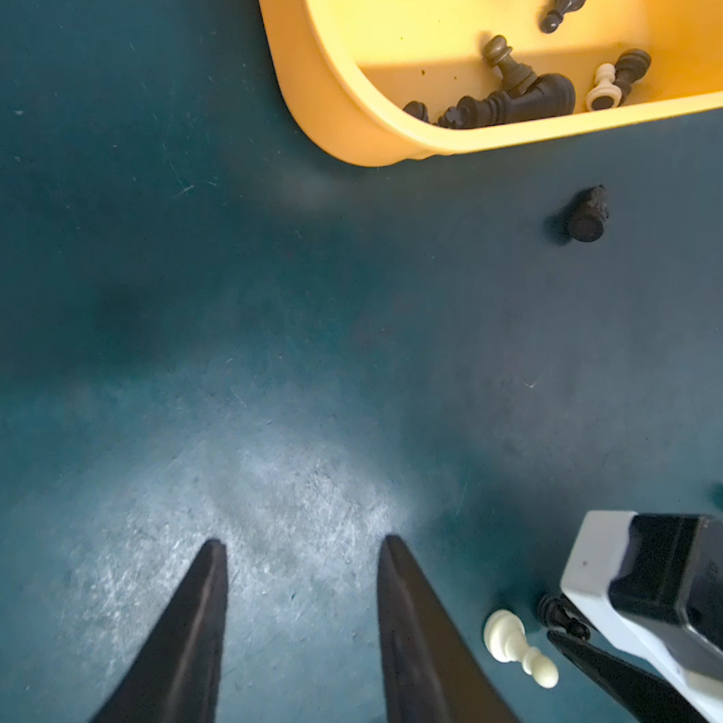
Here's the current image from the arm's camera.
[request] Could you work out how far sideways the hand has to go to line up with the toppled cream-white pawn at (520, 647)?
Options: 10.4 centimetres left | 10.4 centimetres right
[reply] 10.4 centimetres right
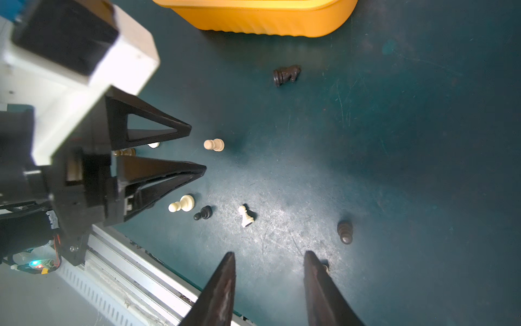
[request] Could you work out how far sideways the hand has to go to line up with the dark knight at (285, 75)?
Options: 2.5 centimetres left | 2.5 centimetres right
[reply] 2.5 centimetres right
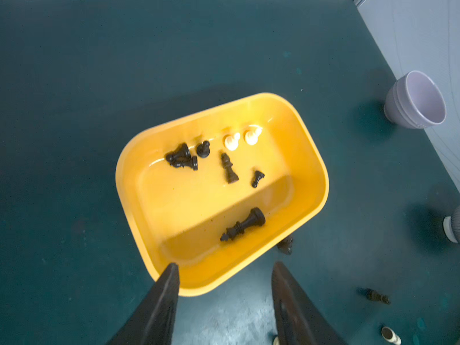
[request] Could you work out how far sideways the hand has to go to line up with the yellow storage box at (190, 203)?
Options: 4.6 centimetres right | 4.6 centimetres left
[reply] 4.6 centimetres left
